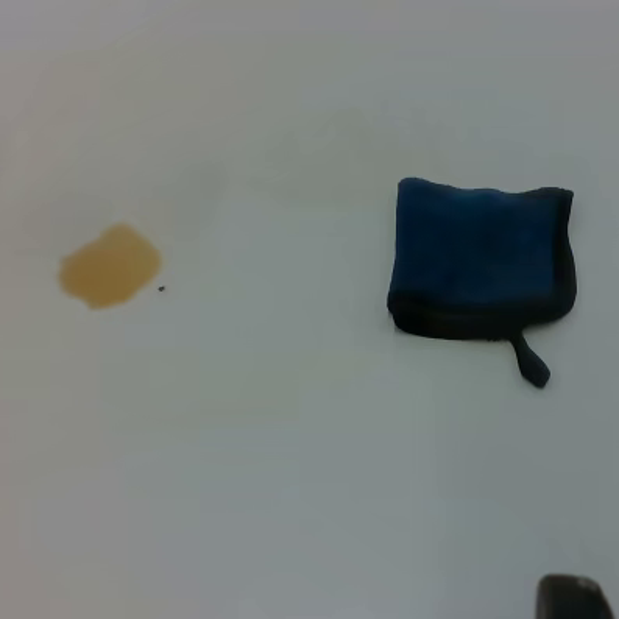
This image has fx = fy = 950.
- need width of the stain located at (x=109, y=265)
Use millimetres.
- 60 mm or so.
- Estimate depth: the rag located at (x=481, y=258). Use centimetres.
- 58.2 cm or so.
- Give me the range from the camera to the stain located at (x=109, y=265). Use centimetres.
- 60.5 cm.
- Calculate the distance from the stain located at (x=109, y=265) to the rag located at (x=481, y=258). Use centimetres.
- It's about 23.5 cm.
